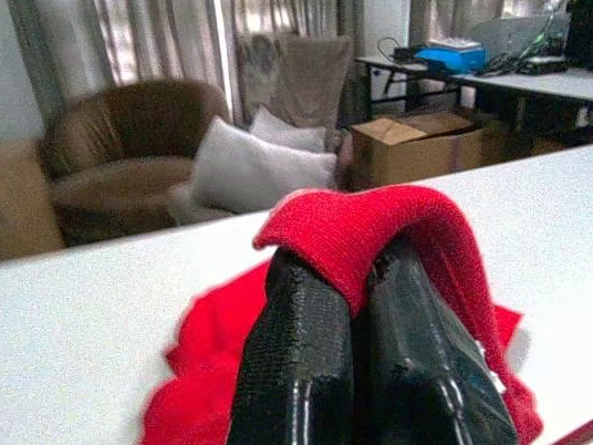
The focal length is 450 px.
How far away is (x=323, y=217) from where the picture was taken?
0.078 meters

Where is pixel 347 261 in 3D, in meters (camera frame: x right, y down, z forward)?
(0.008, 0.006, 0.072)

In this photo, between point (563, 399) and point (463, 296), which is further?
point (563, 399)

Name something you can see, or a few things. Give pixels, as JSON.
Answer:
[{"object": "brown armchair", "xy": [117, 172]}, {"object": "cardboard box", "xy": [415, 141]}]

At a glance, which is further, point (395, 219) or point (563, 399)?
point (563, 399)

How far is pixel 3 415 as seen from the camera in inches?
13.15

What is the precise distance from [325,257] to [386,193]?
0.023 m

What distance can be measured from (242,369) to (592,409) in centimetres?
32.4

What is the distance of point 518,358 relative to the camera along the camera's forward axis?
0.341 m

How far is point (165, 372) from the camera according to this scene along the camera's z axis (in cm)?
36.0

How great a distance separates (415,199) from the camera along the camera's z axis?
0.281 feet

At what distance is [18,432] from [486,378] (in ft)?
1.182

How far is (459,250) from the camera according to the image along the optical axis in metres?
0.099

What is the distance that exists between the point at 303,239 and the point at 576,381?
1.091ft

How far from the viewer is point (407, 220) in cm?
8.3

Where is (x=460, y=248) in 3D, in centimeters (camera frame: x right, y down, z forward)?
(3.6, 0.6, 9.9)

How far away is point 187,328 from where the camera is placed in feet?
1.147
